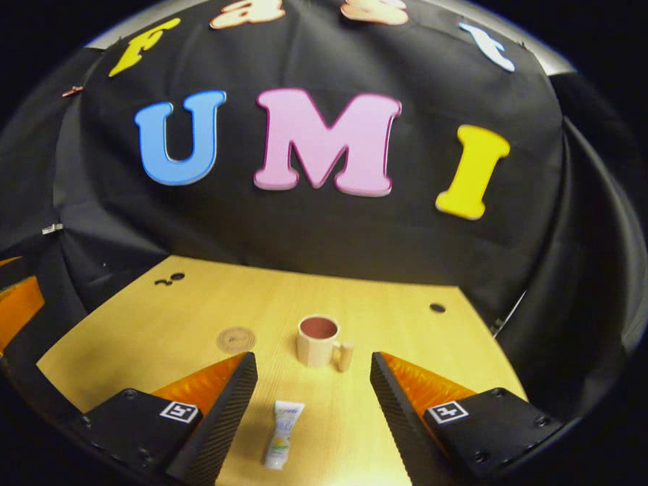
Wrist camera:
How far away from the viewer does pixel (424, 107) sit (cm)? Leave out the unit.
45.3
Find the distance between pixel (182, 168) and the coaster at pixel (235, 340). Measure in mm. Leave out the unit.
534
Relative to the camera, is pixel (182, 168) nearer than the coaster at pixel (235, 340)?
no
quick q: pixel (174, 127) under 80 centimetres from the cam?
yes
